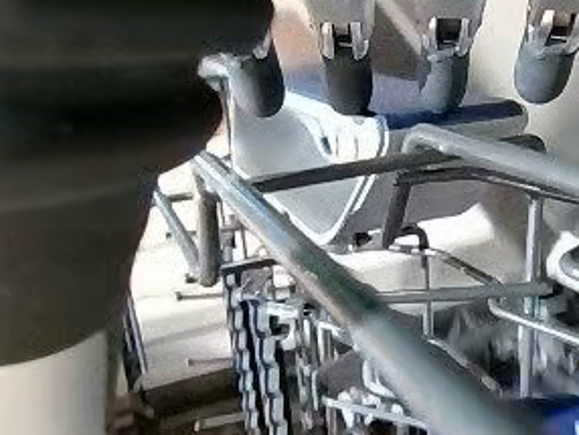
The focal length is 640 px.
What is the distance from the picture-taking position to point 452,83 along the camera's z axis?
171mm

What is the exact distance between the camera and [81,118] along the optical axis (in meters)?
0.054

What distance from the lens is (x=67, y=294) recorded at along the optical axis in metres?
0.067

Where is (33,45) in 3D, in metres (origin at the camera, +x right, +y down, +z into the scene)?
(-0.018, -0.012, 0.051)

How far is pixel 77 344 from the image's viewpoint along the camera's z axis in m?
0.084

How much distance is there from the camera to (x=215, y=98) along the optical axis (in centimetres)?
6.6

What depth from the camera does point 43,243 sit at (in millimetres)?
59

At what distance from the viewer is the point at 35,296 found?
0.211 ft

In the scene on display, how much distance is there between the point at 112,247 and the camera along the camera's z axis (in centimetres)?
6.6

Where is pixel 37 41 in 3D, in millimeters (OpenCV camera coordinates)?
(-18, -12, 51)

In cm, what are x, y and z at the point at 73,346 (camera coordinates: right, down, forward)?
(-2.7, 1.7, 8.4)

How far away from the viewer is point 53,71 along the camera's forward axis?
0.171ft
